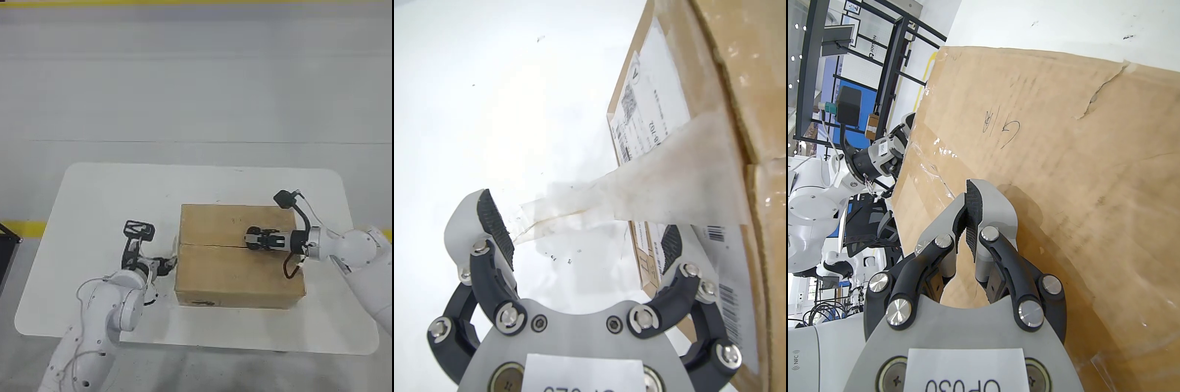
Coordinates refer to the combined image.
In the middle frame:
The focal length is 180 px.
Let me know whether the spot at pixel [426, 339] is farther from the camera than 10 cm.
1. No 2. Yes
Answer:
2
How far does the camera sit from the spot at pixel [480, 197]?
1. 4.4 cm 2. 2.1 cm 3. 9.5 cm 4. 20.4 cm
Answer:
3
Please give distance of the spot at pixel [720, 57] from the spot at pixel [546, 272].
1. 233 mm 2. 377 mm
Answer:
1
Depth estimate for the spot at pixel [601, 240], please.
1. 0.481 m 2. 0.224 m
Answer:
2
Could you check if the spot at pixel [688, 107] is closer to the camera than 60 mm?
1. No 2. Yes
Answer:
1
